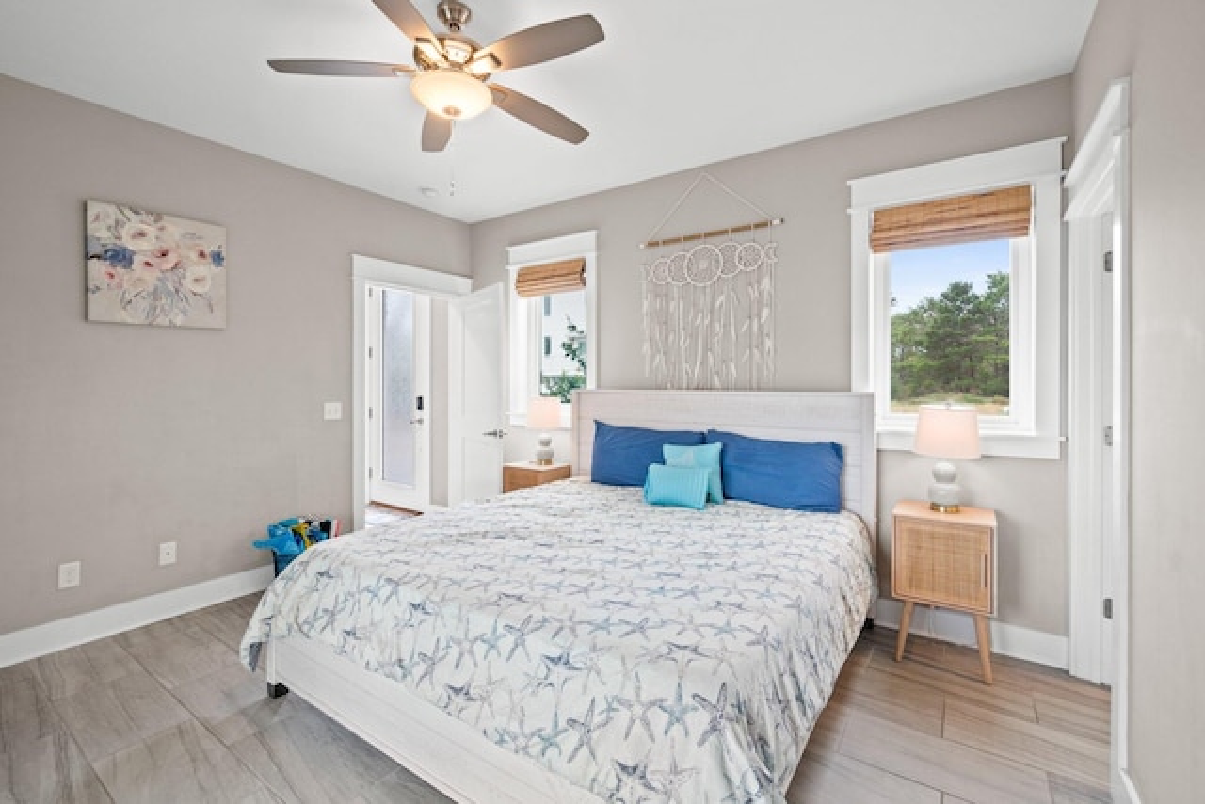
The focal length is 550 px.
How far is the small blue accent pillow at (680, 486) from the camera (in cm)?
288.7
